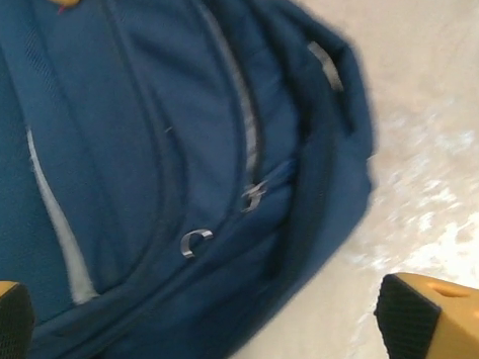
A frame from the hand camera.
<question>Is the bag seen at x=131, y=163 at a distance of less than 4.8 inches from the tips of the gripper fingers? True or false?</question>
<answer>true</answer>
